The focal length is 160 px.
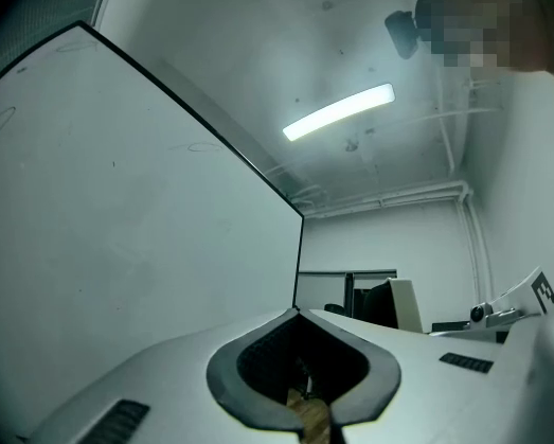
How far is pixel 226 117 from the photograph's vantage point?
234.0cm

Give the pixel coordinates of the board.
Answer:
[94, 223]

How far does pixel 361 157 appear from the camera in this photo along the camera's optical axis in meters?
2.409

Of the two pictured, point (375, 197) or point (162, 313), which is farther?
point (375, 197)

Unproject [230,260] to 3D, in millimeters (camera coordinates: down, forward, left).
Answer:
(114, 473, 142)

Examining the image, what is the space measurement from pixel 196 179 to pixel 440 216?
309.8 centimetres

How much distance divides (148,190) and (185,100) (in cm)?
248.5

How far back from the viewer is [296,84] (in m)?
1.775

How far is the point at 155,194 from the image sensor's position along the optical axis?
0.324 metres

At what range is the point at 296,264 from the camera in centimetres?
78.1

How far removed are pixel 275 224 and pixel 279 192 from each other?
0.500 ft

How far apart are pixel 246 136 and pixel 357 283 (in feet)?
10.607

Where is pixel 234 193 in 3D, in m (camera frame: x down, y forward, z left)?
(-0.094, 0.522, 0.140)

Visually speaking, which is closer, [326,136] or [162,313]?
[162,313]

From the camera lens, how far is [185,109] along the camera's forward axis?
388mm

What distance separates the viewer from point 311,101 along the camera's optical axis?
76.44 inches

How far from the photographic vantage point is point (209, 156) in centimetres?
45.3
